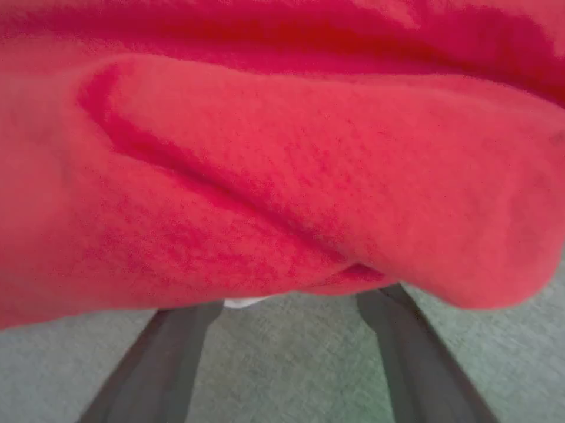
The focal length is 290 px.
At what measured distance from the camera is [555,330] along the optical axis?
87mm

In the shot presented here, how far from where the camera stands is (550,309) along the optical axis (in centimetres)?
8.8

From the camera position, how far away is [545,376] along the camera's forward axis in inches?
3.35

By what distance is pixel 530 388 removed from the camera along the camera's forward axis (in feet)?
0.278

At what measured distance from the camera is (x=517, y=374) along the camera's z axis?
8.5cm

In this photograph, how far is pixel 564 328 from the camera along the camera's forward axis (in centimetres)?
8.7
